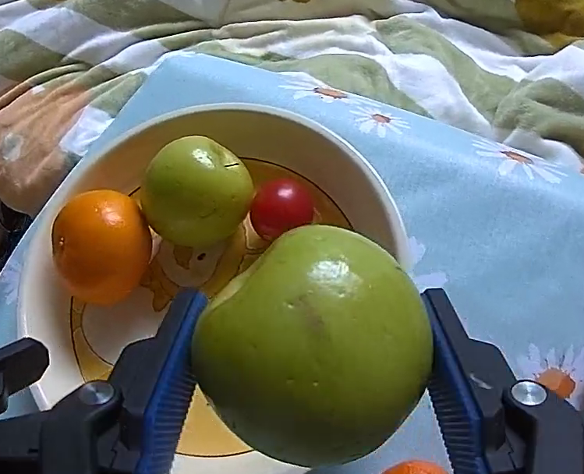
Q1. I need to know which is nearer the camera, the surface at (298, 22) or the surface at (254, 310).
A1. the surface at (254, 310)

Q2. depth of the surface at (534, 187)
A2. 24.2 cm

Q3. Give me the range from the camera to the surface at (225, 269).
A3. 24.6 cm

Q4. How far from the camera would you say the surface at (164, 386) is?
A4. 8.5 cm

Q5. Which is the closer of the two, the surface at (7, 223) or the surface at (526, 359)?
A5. the surface at (526, 359)

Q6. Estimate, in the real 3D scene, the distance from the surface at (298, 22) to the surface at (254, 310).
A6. 57.2 cm

